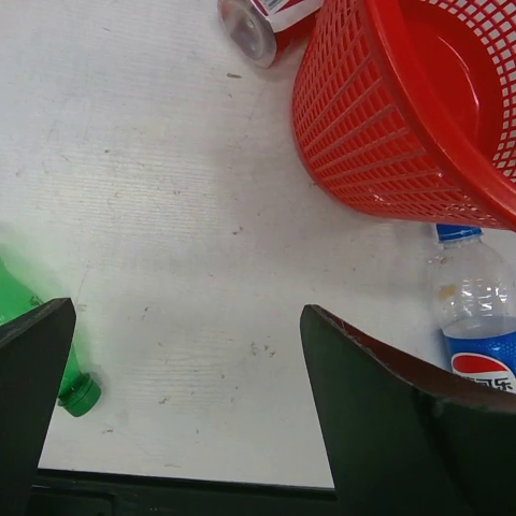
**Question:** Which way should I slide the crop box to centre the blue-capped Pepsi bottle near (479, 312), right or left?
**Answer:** Right.

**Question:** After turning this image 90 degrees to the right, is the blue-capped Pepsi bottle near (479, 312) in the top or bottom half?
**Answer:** Bottom.

